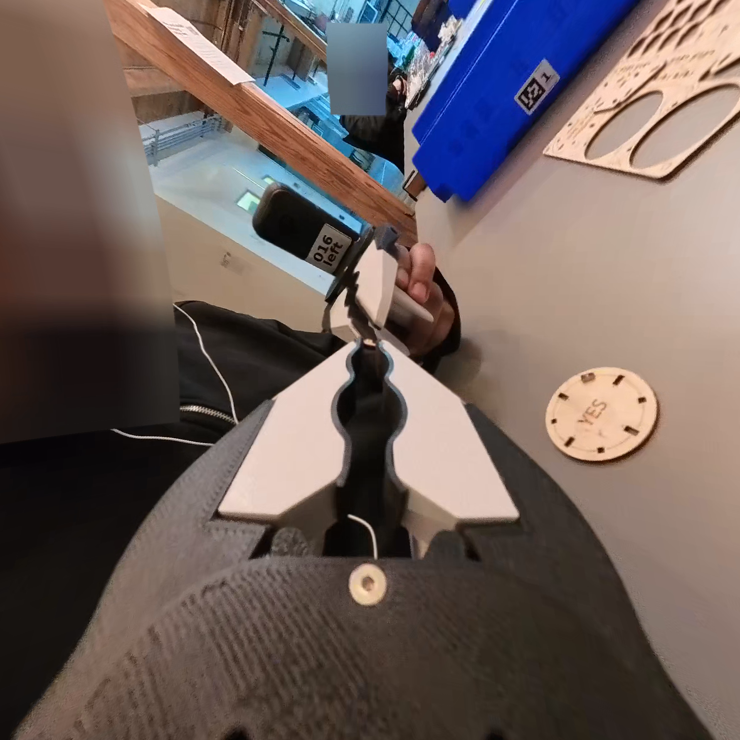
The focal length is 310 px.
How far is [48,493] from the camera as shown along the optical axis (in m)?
0.20

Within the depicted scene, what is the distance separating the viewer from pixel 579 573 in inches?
2.16

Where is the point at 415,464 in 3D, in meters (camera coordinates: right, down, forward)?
(0.011, 0.023, 0.075)

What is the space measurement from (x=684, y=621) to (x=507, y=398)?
13.4cm

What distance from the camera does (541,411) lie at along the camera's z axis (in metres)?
0.20

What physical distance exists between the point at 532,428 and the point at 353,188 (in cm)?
191.3

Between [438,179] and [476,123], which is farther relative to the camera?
[438,179]

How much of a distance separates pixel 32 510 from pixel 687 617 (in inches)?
13.25

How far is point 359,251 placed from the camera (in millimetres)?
245

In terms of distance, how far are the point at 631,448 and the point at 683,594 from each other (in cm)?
5.5

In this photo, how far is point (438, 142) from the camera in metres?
0.39

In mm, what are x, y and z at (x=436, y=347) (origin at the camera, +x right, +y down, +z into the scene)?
(67, -22, 312)

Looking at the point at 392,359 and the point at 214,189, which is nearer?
the point at 392,359

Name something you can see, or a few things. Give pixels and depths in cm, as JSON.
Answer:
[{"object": "round wooden disc", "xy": [600, 416], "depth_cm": 16.2}]

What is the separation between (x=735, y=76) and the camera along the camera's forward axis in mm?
186

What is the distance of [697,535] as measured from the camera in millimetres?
116

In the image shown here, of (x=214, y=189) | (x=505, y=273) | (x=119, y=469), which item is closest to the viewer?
(x=119, y=469)

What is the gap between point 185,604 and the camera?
4.7 centimetres
